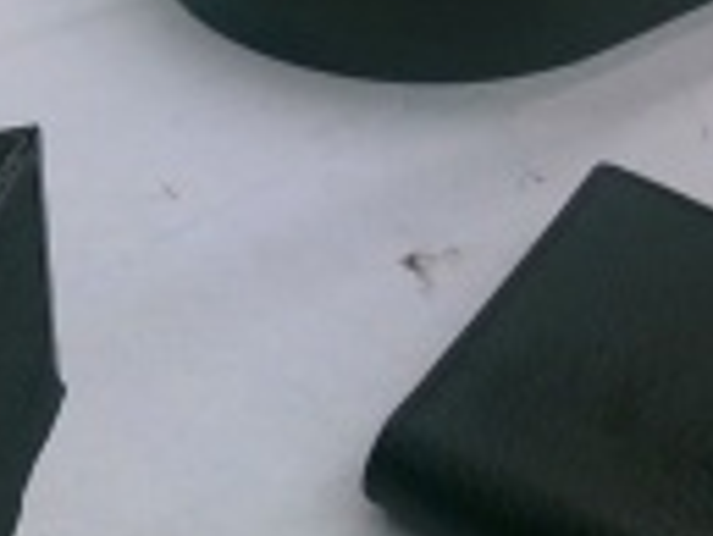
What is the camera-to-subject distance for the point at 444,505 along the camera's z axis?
0.191 m

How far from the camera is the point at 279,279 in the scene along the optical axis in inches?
9.73

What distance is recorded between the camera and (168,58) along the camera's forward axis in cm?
30.7

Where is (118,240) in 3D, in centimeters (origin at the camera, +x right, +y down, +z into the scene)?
(-5.1, -0.6, 25.5)

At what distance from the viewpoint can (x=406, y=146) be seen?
0.924 feet

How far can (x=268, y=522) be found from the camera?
20.4 centimetres

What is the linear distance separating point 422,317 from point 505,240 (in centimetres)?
3.1

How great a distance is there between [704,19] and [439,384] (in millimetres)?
169

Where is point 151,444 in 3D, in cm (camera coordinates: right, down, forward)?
(-3.7, 3.1, 21.5)

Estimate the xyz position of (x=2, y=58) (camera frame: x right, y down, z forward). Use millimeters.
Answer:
(-92, -55, 305)

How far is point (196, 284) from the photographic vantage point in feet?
0.805

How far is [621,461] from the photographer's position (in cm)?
19.4

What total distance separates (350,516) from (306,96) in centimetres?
12.4

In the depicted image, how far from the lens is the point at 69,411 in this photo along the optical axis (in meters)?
0.220

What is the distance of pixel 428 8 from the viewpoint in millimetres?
283
